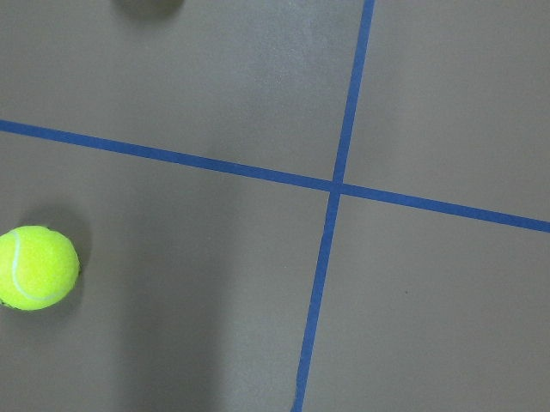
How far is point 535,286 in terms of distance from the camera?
364 millimetres

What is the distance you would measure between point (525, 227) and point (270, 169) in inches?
9.59

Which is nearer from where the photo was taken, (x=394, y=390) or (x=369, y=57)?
(x=394, y=390)

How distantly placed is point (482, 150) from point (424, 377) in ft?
0.707

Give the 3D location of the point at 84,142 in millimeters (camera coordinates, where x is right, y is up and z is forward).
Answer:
(-171, 56, 356)

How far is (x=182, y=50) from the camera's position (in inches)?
14.60

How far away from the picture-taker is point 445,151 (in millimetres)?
373

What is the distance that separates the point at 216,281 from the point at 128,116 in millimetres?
171

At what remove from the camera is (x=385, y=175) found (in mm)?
368

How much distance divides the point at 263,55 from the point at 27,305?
0.288 metres

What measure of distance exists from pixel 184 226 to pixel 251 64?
0.163 meters

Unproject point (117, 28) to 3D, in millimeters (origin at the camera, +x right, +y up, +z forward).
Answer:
(-147, 165, 370)

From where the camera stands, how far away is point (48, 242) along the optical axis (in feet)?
1.039

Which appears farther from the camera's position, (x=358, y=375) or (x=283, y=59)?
(x=283, y=59)

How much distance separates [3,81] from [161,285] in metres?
0.236

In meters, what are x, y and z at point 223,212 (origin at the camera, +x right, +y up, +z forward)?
(-0.047, -0.007, 0.357)

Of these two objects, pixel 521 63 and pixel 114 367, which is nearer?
pixel 114 367

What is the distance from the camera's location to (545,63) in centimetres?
38.7

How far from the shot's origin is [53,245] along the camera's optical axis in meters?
0.317

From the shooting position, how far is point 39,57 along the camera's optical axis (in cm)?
36.4

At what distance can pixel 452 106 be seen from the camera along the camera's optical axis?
0.378 meters
